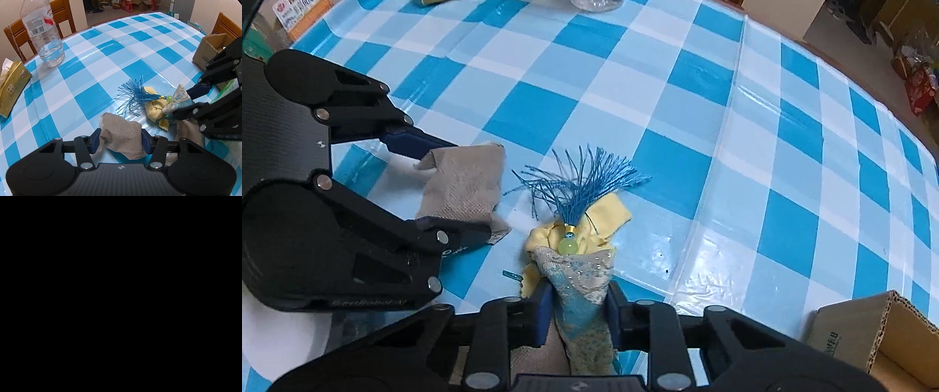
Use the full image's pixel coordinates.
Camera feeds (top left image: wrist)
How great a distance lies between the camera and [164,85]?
0.225m

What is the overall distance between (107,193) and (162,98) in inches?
6.28

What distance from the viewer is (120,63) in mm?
258

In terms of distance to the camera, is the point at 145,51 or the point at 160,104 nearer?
the point at 160,104

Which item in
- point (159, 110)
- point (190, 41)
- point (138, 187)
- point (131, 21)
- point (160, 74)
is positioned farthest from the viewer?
point (131, 21)

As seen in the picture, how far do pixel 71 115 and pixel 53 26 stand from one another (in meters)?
0.195

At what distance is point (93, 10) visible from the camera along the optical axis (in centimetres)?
259.6

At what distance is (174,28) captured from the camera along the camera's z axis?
37.6 centimetres

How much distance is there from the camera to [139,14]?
445 millimetres

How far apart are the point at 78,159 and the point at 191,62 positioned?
0.326 metres

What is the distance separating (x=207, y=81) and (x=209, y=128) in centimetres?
7.3

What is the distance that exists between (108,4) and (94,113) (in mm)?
3801

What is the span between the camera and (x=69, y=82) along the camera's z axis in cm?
23.2

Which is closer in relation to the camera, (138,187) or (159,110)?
(138,187)

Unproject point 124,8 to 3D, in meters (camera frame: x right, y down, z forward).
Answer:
(0.090, -2.391, 2.486)

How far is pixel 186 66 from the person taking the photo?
0.257 metres

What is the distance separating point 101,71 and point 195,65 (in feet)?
0.801

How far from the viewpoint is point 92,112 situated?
19.8cm

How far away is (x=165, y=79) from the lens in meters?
0.234

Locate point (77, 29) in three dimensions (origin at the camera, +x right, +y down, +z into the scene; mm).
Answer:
(-723, -1163, 1650)

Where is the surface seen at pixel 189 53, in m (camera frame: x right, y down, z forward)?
(0.199, -0.133, 0.288)

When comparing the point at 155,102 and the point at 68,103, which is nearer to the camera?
the point at 155,102

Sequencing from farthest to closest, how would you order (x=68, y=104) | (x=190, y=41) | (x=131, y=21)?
(x=131, y=21), (x=190, y=41), (x=68, y=104)
